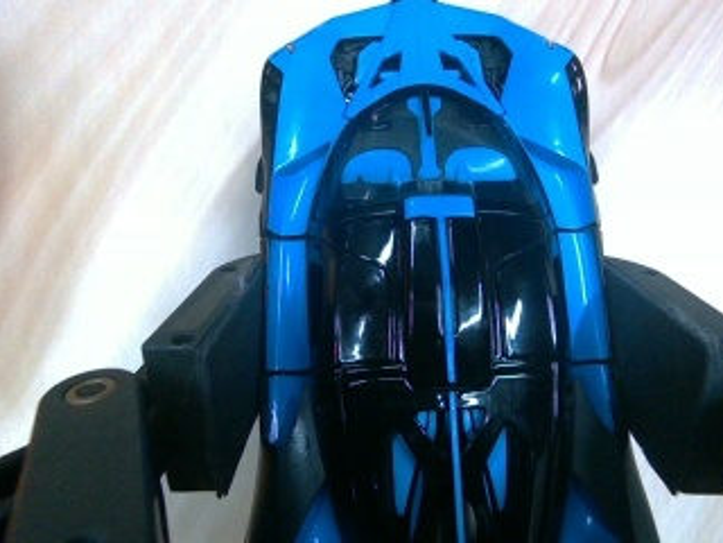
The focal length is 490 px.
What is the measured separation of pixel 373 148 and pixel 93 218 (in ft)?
0.35

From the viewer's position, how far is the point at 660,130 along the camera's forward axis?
0.454 feet

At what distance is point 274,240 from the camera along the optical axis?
86mm

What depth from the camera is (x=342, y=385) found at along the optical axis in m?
0.08

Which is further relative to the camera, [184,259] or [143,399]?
[184,259]

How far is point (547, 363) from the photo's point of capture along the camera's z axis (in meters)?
0.08

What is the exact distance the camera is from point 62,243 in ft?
0.49

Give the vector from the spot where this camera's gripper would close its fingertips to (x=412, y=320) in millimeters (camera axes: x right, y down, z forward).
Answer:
(-7, 0, -36)

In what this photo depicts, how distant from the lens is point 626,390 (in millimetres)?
80

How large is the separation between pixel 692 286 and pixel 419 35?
100mm

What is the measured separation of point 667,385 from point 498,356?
0.99 inches

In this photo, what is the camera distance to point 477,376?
2.96 inches

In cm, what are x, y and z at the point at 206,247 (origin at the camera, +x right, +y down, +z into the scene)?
(-4.5, -0.7, 14.6)

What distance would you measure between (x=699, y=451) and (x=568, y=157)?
5.1cm

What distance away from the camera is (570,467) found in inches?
2.90

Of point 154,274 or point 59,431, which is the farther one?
point 154,274

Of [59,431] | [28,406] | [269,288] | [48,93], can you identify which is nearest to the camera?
[59,431]

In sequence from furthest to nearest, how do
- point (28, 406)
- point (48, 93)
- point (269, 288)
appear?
point (48, 93) → point (28, 406) → point (269, 288)

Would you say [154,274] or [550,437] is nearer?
[550,437]

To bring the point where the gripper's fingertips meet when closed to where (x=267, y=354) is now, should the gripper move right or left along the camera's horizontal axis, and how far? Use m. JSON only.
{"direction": "left", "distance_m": 0.031}

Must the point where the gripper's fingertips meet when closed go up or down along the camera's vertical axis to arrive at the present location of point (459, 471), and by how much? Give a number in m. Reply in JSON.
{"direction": "down", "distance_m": 0.022}

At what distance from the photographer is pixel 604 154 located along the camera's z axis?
0.455 feet

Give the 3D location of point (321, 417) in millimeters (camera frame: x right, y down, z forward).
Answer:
(-6, 23, 78)

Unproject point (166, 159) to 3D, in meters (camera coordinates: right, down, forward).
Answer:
(-0.060, -0.034, 0.153)

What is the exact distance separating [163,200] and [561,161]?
11.5 centimetres

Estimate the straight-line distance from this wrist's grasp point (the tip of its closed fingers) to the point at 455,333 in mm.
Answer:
37

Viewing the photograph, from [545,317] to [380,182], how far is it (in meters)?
0.04
